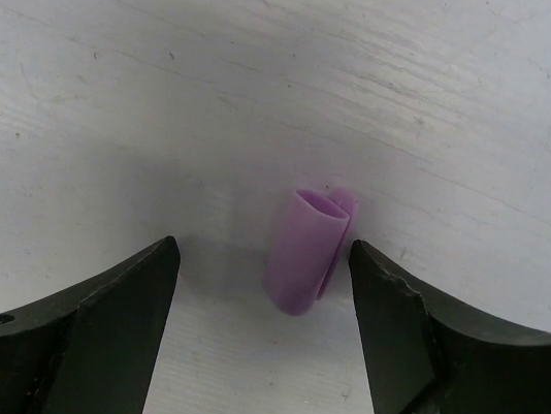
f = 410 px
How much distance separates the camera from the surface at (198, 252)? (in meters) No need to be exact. 0.15 m, roughly.
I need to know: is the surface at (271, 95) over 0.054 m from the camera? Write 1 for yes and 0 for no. 1
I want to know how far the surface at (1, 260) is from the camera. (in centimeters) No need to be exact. I'd say 16 cm.
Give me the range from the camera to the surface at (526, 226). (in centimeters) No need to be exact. That's 14 cm.
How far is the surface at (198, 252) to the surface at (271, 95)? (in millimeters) roughly 63 mm
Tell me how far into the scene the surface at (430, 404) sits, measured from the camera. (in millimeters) Its depth is about 73 mm.
